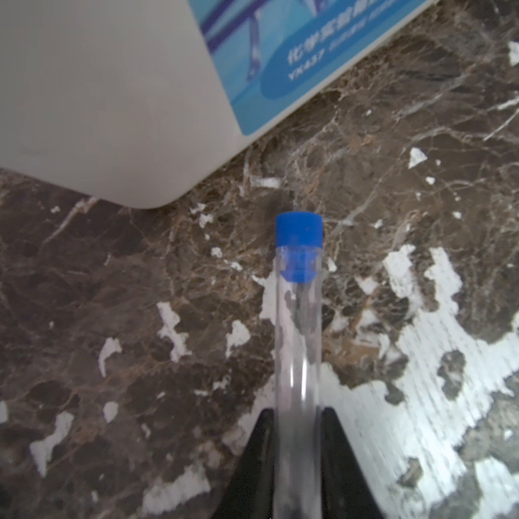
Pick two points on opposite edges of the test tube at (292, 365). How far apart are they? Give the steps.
Physical size ≈ 1.5 cm
Edge pixels: (275, 365), (319, 365)
Size in the image = 319 - 275 = 44 px
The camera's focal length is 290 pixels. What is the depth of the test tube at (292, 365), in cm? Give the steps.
Depth = focal length * physical size / size in the image = 290 * 1.5 / 44 = 9.9 cm
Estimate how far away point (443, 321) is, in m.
0.10
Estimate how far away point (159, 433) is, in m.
0.10
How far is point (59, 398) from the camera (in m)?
0.10
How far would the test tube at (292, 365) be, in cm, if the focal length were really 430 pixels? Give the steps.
Depth = focal length * physical size / size in the image = 430 * 1.5 / 44 = 14.7 cm
